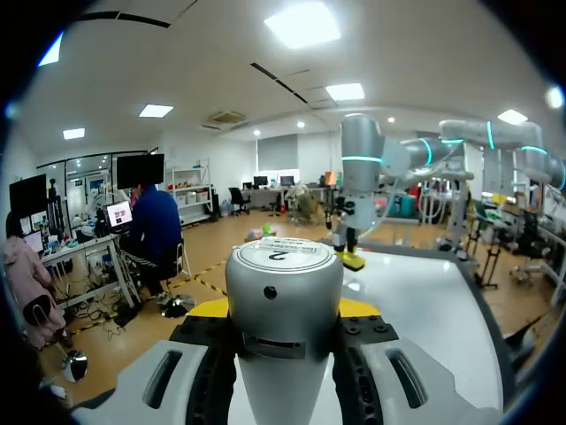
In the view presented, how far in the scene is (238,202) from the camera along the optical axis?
546.5cm

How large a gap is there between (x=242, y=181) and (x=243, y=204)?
2.637 feet

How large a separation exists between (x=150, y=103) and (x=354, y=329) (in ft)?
12.414

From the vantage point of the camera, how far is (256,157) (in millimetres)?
5972

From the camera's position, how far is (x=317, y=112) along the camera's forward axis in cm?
365.8

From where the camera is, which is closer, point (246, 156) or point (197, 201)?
point (197, 201)

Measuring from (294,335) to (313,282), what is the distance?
0.024 m

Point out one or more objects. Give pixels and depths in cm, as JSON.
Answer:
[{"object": "probe", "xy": [284, 282], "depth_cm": 6.2}]

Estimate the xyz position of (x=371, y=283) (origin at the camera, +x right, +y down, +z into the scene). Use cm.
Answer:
(24.4, 18.7, 48.2)

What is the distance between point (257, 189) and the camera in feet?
18.312

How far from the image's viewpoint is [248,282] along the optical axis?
0.214 ft

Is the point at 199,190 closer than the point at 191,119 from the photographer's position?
No

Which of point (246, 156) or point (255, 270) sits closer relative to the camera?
point (255, 270)

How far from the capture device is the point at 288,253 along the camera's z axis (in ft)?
0.256

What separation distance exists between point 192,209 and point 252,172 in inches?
96.97

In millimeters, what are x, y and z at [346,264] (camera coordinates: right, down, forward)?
(160, 123, 486)

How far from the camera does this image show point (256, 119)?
4248mm

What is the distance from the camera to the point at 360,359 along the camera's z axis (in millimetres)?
49
